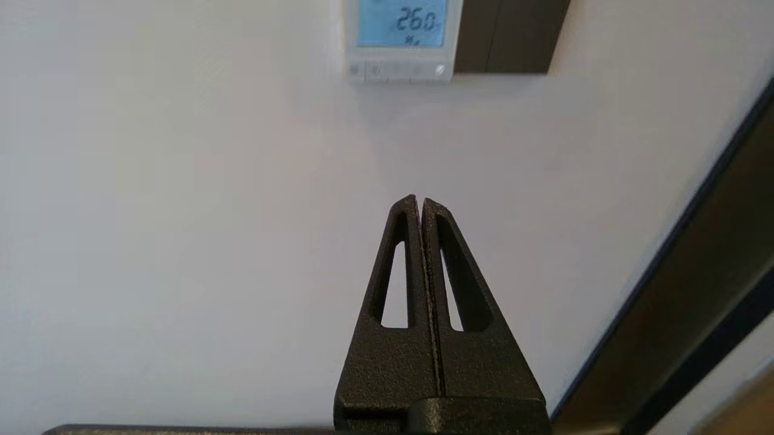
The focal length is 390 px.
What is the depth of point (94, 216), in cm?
33.7
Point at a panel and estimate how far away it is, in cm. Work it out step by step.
Location: (403, 40)
Endpoints: (344, 41), (457, 41)
Size in the image = 457 - 344 = 113 px
Actual size ≈ 8.1 cm
Distance = focal length · actual size / size in the image = 390 · 8.1 / 113 = 28.0 cm
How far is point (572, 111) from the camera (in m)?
0.350
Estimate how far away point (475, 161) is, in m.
0.367
